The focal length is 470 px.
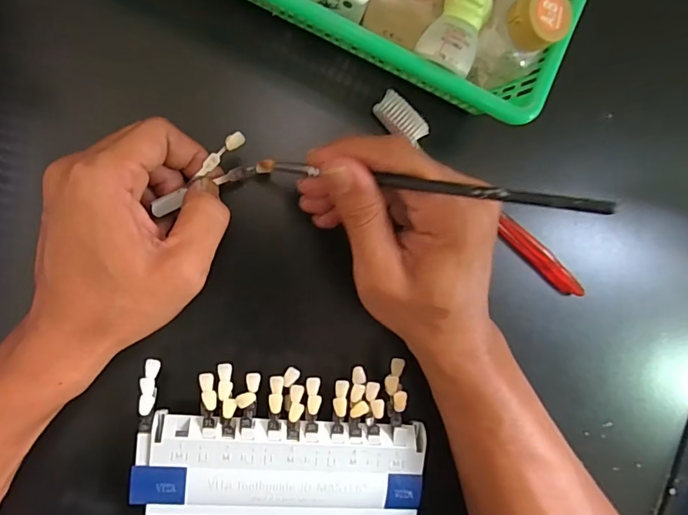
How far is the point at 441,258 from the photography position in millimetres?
234

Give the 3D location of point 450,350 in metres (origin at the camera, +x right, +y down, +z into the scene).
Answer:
(0.057, 0.050, 0.264)

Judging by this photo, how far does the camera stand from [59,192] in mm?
212

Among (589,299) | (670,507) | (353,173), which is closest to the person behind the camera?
(353,173)

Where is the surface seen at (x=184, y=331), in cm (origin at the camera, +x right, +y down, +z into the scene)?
(-10.9, 5.0, 31.5)

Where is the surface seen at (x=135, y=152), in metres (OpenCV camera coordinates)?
(-0.104, -0.052, 0.225)

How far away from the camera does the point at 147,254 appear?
222 millimetres

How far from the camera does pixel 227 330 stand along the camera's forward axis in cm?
32.2

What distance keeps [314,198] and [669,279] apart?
1.424 feet

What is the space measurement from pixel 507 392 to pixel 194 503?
19.4 centimetres

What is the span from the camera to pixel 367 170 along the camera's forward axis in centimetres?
22.7

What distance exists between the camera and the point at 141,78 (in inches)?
13.09

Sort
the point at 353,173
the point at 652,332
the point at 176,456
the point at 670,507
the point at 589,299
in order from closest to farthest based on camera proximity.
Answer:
the point at 353,173
the point at 176,456
the point at 670,507
the point at 652,332
the point at 589,299

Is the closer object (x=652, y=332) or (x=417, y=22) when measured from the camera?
(x=417, y=22)

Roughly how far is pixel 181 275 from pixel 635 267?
0.521 meters

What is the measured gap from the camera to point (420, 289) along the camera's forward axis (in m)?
0.238

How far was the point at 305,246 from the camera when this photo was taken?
33.3 cm

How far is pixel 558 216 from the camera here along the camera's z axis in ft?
2.064

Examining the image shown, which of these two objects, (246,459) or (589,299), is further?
(589,299)

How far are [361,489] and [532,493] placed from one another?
9.7 cm

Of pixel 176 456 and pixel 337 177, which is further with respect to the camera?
pixel 176 456

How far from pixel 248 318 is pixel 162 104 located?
0.174 m

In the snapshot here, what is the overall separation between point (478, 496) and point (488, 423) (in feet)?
0.170
